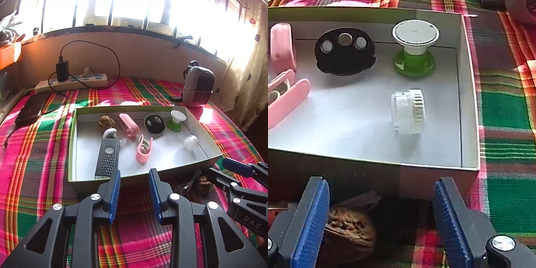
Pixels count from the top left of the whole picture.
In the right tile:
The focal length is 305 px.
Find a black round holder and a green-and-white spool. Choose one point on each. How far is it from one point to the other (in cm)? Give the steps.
Black round holder: at (344, 50), depth ≈ 22.8 cm
Green-and-white spool: at (414, 47), depth ≈ 21.0 cm
Difference in the image plane ≈ 5.1 cm
Depth difference = 22.8 - 21.0 = 1.8 cm
Straight-line distance = √(difference in the image plane² + depth difference²) = √(5.1² + 1.8²) = 5.4 cm
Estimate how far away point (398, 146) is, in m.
0.189
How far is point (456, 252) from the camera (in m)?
0.081
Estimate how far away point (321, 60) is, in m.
0.228
